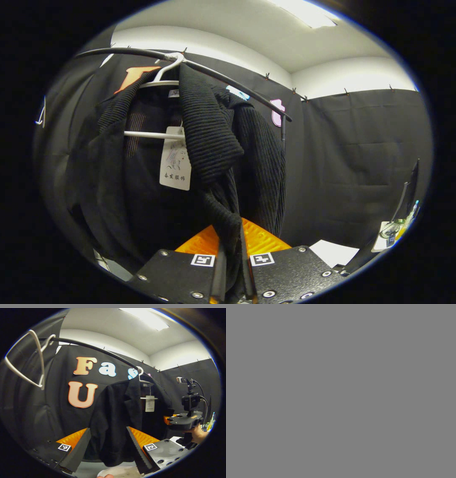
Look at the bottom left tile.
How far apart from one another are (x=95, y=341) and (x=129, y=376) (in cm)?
113.2

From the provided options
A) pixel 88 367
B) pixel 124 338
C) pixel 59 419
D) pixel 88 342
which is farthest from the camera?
pixel 124 338

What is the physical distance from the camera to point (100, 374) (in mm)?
911

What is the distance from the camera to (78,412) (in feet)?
2.513

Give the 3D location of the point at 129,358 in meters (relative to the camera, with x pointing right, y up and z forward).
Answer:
(0.282, 0.655, 1.142)

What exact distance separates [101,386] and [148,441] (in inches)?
33.70

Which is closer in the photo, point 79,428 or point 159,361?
point 79,428

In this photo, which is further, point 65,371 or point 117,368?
point 117,368

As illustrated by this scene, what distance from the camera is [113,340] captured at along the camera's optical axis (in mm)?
1418

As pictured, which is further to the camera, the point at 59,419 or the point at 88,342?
the point at 88,342

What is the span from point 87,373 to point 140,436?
2.940 ft

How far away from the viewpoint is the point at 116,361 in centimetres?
102.7

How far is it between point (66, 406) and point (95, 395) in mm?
381

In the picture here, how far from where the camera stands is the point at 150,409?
0.333 meters

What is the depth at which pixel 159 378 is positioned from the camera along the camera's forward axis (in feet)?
4.245

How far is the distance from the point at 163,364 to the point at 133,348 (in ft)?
3.215

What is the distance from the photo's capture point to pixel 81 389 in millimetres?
806

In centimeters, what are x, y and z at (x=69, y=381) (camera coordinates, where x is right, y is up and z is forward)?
(-50.5, 16.0, 76.1)

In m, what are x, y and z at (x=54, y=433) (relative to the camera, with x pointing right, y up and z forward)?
(-0.665, -0.532, 0.544)

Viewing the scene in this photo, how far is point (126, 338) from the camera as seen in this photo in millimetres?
1494

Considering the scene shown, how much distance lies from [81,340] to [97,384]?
1151mm

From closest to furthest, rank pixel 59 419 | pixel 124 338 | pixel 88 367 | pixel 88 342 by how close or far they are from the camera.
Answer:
pixel 59 419 → pixel 88 367 → pixel 88 342 → pixel 124 338

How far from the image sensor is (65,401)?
28.67 inches
